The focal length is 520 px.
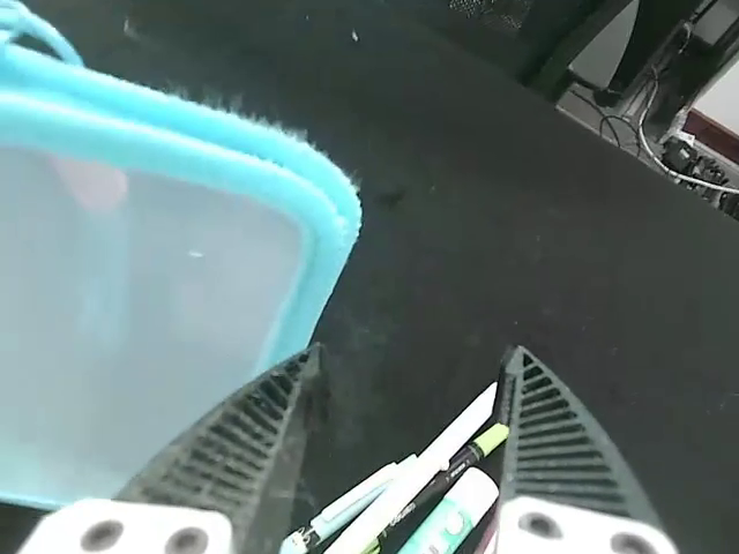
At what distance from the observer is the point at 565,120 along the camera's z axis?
1.330 ft

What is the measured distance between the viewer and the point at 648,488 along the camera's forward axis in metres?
0.30

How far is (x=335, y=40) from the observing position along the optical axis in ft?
1.31

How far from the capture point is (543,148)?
390mm

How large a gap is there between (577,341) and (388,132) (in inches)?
7.52

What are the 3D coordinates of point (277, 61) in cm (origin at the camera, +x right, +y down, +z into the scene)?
(-7.3, -15.7, 38.0)

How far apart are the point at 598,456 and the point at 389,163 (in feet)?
0.96

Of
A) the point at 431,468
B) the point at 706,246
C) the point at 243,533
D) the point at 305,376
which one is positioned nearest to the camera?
the point at 243,533

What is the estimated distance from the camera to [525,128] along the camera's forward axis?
396mm

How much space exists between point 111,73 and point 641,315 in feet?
1.27

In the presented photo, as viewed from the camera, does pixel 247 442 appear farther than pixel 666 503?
No

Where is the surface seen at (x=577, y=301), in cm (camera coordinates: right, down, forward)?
(13.1, 1.6, 34.1)

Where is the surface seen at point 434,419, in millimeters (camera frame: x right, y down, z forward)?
(32, 80, 292)

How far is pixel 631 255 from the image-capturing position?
0.36 m

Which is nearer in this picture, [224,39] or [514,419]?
[514,419]

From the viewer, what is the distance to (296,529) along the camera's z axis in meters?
0.26

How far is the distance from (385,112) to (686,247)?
23.7cm

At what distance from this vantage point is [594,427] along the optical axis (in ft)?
0.31

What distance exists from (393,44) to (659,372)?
11.92 inches

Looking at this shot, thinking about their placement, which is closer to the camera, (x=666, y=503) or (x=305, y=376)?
(x=305, y=376)

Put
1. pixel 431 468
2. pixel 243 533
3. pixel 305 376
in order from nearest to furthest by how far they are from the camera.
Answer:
pixel 243 533 → pixel 305 376 → pixel 431 468

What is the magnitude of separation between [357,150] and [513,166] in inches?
4.50

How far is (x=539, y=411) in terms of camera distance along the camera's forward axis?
101mm
